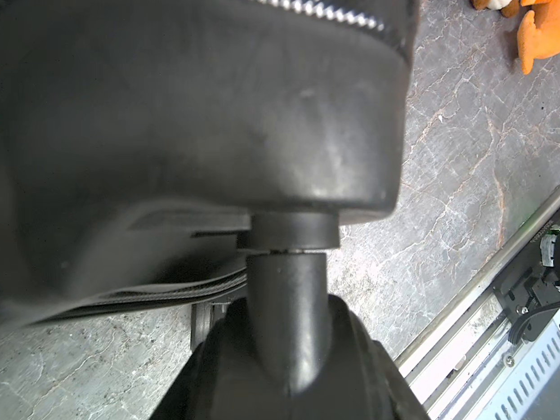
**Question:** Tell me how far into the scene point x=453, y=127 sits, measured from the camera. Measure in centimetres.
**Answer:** I'd say 33.3 centimetres.

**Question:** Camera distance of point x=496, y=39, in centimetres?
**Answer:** The depth is 36.4 centimetres.

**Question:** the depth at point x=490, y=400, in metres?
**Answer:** 0.311 metres.

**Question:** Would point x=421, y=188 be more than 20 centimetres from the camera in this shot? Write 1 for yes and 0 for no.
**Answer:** 1

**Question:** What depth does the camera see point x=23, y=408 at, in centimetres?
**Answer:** About 21.3 centimetres from the camera.

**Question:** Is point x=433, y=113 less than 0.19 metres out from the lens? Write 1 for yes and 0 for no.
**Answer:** 0

